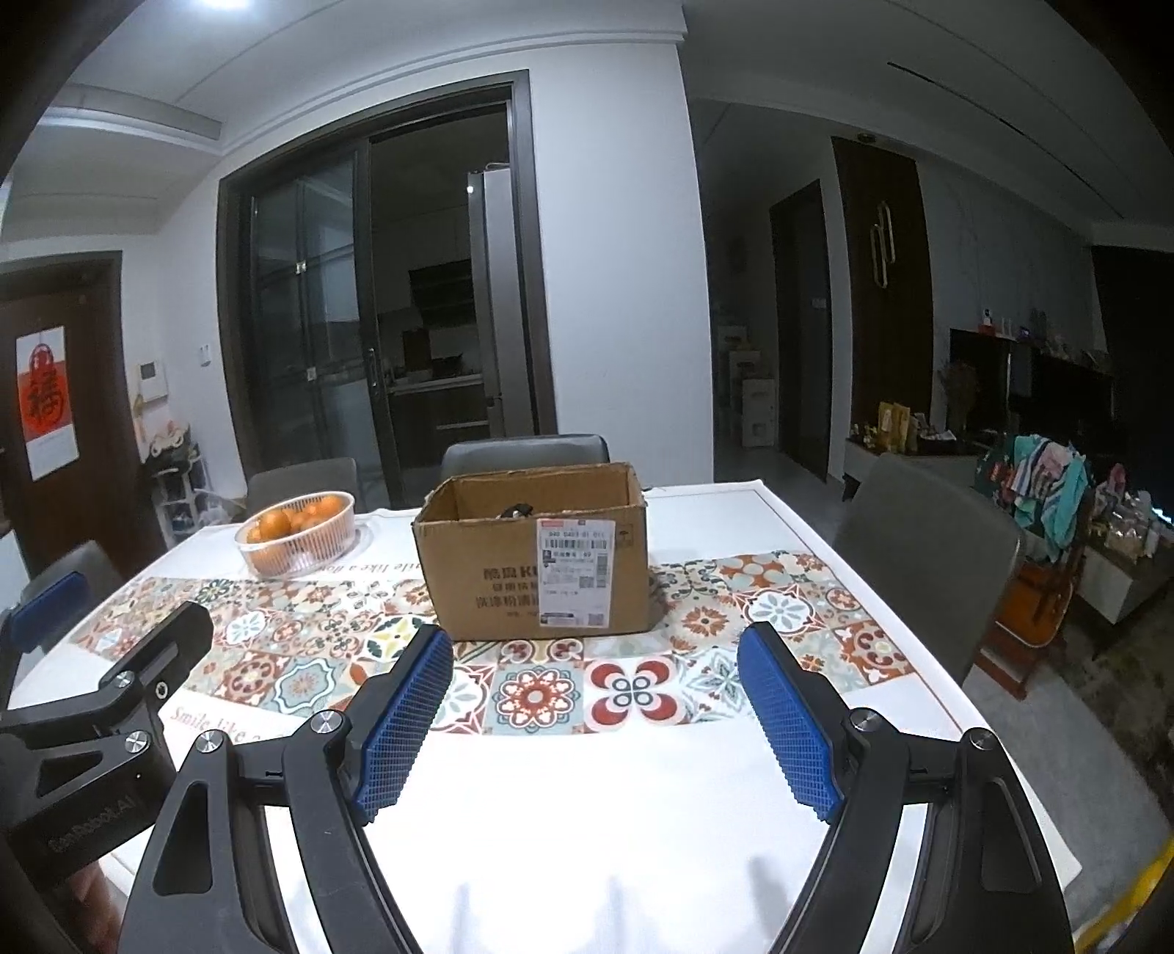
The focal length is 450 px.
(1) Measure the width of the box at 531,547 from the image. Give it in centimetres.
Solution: 23.0 cm wide.
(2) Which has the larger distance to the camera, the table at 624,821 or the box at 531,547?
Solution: The box is more distant.
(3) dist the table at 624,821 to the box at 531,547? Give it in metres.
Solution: About 0.260 m, straight-line.
